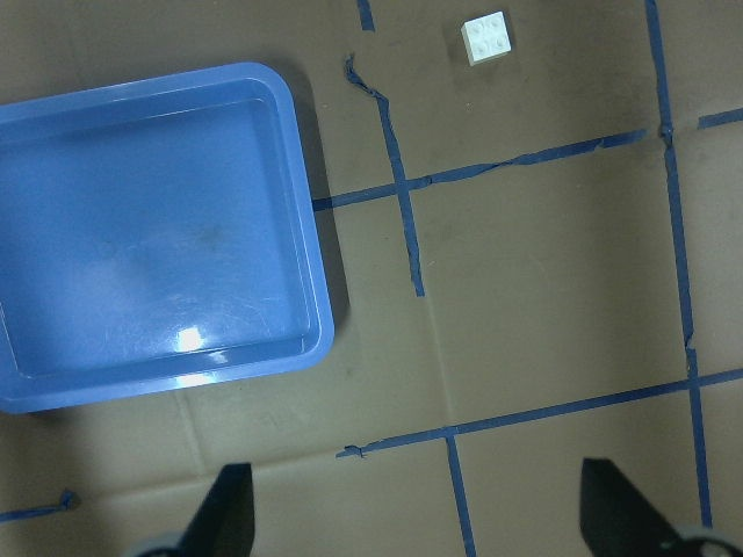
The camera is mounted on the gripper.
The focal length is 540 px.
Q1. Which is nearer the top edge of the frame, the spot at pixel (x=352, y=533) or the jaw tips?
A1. The jaw tips.

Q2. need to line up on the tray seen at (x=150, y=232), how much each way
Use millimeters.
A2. Left 216 mm / up 62 mm.

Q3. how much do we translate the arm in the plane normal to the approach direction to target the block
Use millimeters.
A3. Right 78 mm / up 222 mm.

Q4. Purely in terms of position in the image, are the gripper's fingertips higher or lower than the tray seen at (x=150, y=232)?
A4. Lower.

